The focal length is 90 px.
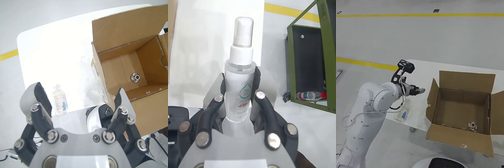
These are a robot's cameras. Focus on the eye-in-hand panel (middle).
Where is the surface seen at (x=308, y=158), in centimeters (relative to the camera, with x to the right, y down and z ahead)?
(55.7, 73.3, 99.1)

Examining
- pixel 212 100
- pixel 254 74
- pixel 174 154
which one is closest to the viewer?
pixel 212 100

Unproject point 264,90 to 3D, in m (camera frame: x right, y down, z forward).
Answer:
(0.011, 0.007, 0.096)

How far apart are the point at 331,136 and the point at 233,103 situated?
1416 millimetres

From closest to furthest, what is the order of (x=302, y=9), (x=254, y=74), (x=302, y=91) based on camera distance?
(x=254, y=74) < (x=302, y=91) < (x=302, y=9)

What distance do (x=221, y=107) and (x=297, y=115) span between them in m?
1.05

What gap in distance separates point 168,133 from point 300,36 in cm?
125.9

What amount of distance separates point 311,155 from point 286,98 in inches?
26.10

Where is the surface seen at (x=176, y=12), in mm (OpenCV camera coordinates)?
(-206, -196, 210)

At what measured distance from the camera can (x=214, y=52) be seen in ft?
0.77

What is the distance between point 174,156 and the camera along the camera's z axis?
0.49 m

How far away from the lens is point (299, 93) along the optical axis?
847mm

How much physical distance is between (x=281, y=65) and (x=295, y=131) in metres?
0.94

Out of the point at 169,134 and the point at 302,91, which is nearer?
the point at 169,134

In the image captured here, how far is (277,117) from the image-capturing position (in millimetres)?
80

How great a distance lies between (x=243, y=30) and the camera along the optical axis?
0.09 meters

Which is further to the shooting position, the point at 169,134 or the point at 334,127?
the point at 334,127

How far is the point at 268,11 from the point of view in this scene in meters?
0.94

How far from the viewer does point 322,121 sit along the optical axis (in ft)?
3.49

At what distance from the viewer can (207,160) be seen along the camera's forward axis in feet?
0.16

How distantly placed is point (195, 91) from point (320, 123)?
1247 millimetres

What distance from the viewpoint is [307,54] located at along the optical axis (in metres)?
0.89
